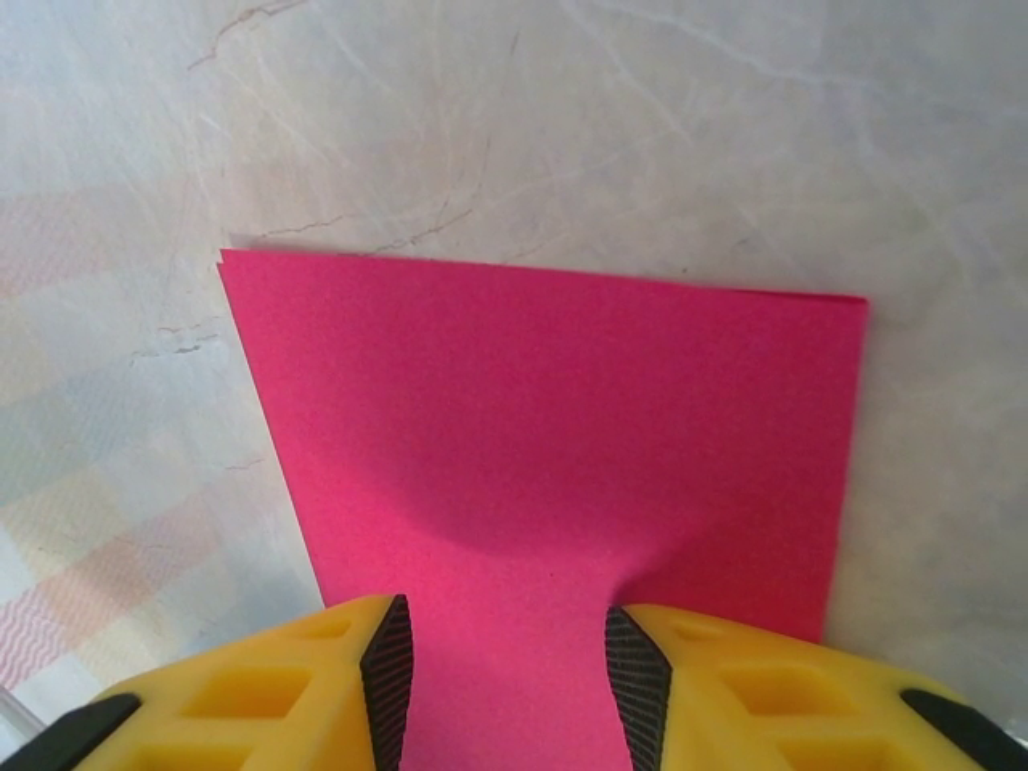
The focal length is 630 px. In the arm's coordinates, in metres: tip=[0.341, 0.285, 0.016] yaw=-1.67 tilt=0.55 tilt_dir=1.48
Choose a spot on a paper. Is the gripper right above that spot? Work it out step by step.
Paper: at (545, 416)
Where the gripper would land: (540, 595)
Error right in the image ~ 0.001 m
Error up in the image ~ 0.032 m
Image right, in the arm's axes = (cos(yaw), sin(yaw)) = (cos(-1.67), sin(-1.67)) = (-0.099, -0.995)
Image up, in the arm's axes = (-sin(yaw), cos(yaw)) = (0.995, -0.099)
Move = error right * image right + error up * image up = 0.001 * (-0.099, -0.995) + 0.032 * (0.995, -0.099) = (0.032, -0.004) m
Goal = tip + move = (0.341, 0.285) + (0.032, -0.004) = (0.373, 0.281) m
Distance to move = sqrt(0.032**2 + (-0.004)**2) = 0.032 m
Lined up (within 0.02 m)? 0.032 >= 0.02, so no
